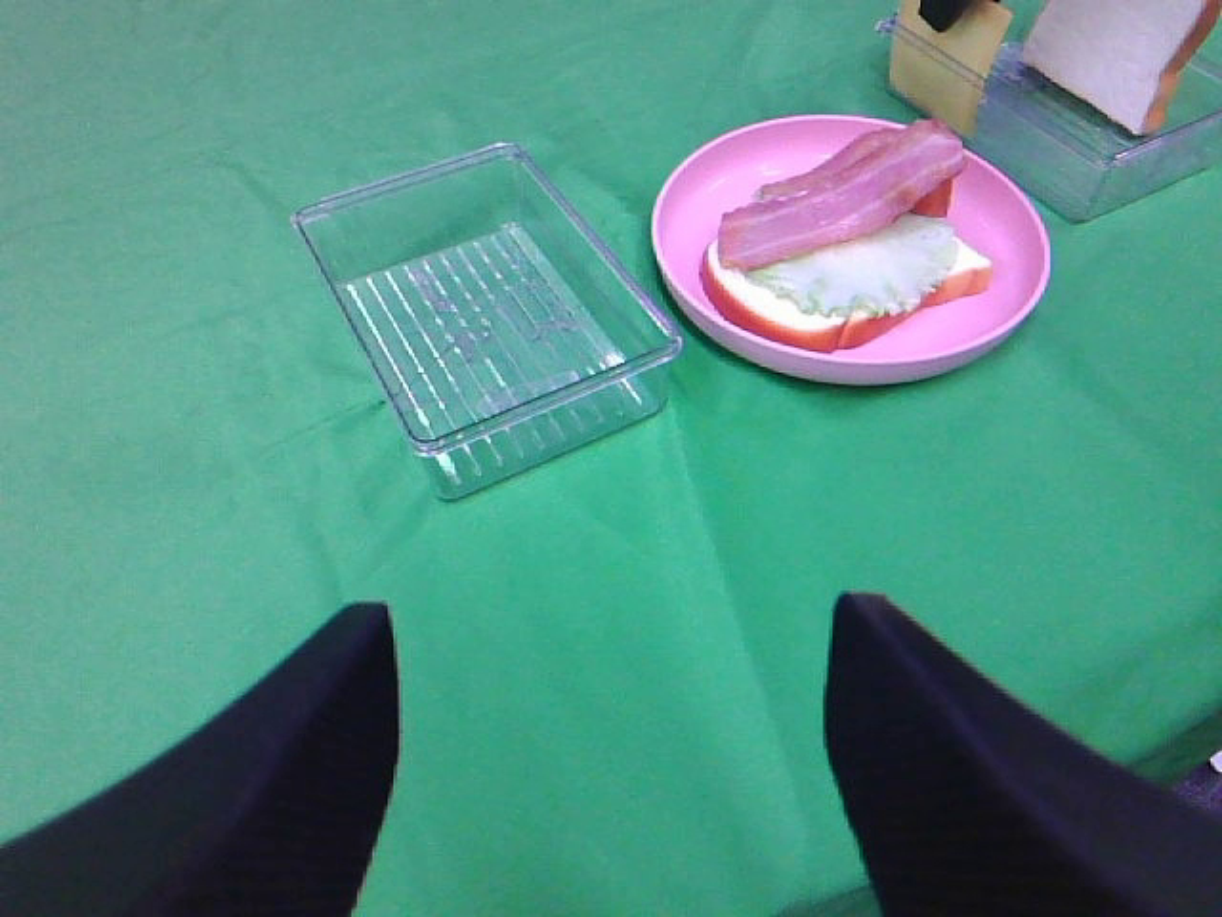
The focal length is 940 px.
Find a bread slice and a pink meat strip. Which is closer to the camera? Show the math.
Bread slice: at (1117, 52), depth ≈ 60.3 cm
Pink meat strip: at (881, 186), depth ≈ 50.1 cm
Compare the depths: 50.1 < 60.3
Answer: pink meat strip
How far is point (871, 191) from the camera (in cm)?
50.1
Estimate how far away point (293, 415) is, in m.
0.474
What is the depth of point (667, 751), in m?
0.360
